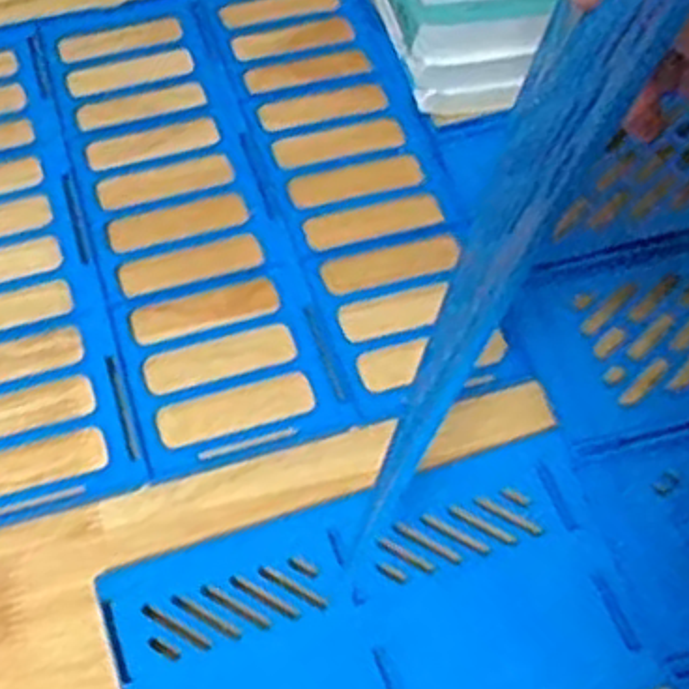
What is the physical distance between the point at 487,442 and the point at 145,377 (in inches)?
5.23

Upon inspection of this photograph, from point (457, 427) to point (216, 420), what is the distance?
9.1 cm

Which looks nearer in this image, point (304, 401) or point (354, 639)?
point (354, 639)

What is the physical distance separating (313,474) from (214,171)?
149mm

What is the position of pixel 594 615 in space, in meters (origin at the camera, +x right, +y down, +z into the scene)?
(0.084, 0.091, 0.386)

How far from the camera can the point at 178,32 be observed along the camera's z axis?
0.524 metres

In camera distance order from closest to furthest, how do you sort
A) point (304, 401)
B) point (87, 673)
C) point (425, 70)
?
point (87, 673) < point (304, 401) < point (425, 70)

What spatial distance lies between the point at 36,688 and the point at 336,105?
0.910 ft

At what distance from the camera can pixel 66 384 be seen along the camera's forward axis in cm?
42.9

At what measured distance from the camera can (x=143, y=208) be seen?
47.8cm

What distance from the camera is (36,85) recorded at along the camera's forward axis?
0.505m

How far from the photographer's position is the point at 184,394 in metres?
0.430

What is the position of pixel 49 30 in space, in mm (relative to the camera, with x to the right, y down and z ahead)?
(-141, -150, 525)

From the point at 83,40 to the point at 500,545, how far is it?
0.306m

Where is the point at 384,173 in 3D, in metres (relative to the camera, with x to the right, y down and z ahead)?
(0.017, -0.075, 0.489)

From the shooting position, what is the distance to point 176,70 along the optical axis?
51.4 cm

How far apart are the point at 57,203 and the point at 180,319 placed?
7.9cm

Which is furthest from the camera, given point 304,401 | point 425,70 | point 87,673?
point 425,70

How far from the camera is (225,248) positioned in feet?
1.522

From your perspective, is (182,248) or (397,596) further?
(182,248)

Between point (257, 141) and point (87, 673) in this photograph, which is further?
point (257, 141)

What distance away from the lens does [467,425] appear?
42.3 cm

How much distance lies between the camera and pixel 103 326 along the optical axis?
44.1 centimetres
